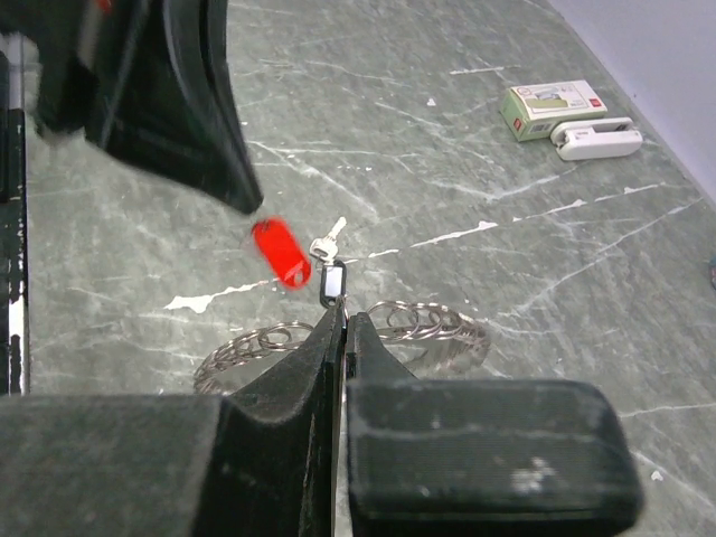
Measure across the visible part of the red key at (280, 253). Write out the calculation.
Real size ≈ 2.1 cm
Opposite edges: (268, 262), (297, 243)
Size in pixels = √((297 − 268)² + (262 − 243)²) = 35 px
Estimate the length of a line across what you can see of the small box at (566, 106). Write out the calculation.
Real size ≈ 11.8 cm
Opposite edges: (503, 116), (602, 101)
Size in pixels = √((602 − 503)² + (116 − 101)²) = 100 px
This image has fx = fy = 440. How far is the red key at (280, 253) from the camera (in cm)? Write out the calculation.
Depth = focal length × real size ÷ size in pixels = 440 × 2.1 ÷ 35 = 26.4 cm
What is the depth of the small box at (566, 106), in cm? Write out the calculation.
Depth = focal length × real size ÷ size in pixels = 440 × 11.8 ÷ 100 = 51.9 cm
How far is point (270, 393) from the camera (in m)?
0.08
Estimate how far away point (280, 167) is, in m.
0.46
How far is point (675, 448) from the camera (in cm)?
37.1
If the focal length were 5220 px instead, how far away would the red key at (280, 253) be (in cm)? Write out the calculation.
Depth = focal length × real size ÷ size in pixels = 5220 × 2.1 ÷ 35 = 313.2 cm
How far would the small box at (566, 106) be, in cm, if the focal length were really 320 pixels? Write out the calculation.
Depth = focal length × real size ÷ size in pixels = 320 × 11.8 ÷ 100 = 37.8 cm
